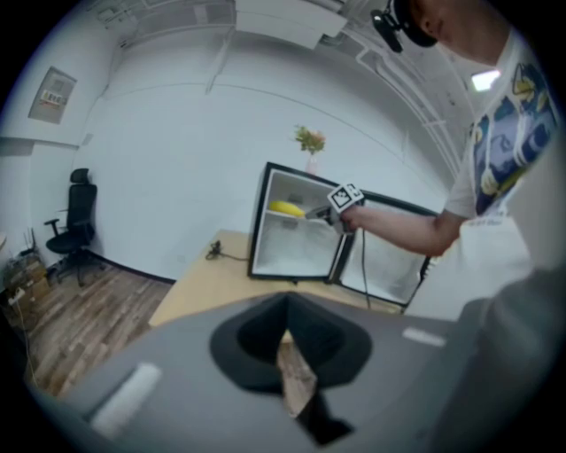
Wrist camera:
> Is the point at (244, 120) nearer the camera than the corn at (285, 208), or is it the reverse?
the corn at (285, 208)
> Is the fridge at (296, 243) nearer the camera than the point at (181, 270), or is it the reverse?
the fridge at (296, 243)
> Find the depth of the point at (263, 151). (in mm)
1102 mm
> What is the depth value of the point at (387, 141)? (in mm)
1374 mm
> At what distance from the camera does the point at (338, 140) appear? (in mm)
1223 mm
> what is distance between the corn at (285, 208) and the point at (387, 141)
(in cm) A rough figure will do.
198 cm
